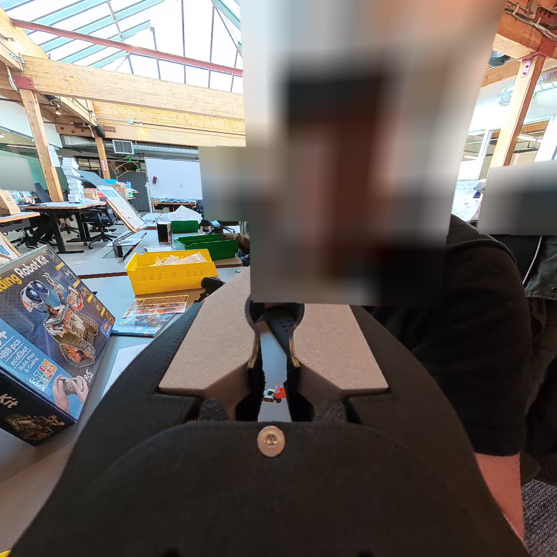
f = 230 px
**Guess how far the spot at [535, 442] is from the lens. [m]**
0.57 m.

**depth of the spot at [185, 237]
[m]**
1.31 m.

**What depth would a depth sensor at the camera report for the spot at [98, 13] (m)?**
4.53 m.

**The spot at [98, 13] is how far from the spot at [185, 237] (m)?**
6.57 m.

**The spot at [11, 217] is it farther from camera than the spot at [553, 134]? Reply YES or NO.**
NO.

